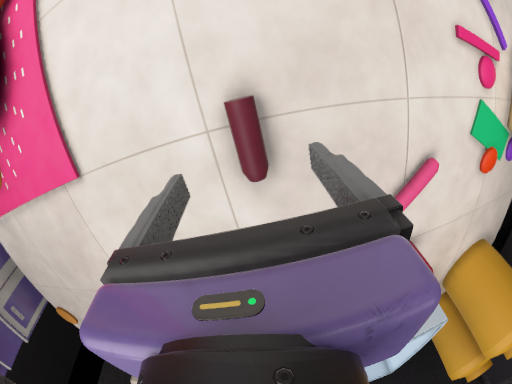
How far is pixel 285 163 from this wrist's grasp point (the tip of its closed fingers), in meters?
0.125

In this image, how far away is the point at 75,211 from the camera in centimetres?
32.1

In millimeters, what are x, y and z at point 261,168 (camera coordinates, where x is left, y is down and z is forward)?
(-7, -29, 263)

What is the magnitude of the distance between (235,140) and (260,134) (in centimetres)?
3.0

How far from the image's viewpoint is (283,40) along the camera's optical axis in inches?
8.61

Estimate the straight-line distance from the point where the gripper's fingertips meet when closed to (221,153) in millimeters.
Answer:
114

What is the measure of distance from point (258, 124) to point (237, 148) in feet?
0.125

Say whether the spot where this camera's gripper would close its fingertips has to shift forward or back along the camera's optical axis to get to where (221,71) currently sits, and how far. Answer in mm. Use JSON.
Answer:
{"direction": "forward", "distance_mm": 51}

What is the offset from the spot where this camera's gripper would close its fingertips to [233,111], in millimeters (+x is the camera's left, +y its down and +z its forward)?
(17, -71, 44)

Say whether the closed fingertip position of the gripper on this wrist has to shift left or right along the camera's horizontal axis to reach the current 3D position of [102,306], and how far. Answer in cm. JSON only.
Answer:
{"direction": "left", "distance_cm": 4.2}

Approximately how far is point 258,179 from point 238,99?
101mm

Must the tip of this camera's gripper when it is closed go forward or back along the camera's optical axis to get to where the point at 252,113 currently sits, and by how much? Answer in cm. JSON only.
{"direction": "forward", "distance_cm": 4.9}

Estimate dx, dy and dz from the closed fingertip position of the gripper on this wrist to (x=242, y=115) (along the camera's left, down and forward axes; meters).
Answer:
(0.007, -0.066, 0.045)

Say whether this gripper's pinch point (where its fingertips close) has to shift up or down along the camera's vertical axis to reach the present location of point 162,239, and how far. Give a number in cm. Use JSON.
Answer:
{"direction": "down", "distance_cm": 4.8}

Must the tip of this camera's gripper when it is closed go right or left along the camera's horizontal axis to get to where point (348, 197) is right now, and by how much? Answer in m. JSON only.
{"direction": "right", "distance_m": 0.056}

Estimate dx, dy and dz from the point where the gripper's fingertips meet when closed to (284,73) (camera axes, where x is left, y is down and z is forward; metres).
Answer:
(-0.043, -0.127, 0.055)

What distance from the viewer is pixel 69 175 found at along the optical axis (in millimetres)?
273

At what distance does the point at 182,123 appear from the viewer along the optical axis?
10.39 inches

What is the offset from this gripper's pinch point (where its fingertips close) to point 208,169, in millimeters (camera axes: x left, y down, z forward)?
(58, -13, 112)

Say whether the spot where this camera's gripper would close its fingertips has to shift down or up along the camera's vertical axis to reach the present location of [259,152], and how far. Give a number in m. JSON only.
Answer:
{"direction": "up", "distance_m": 0.028}
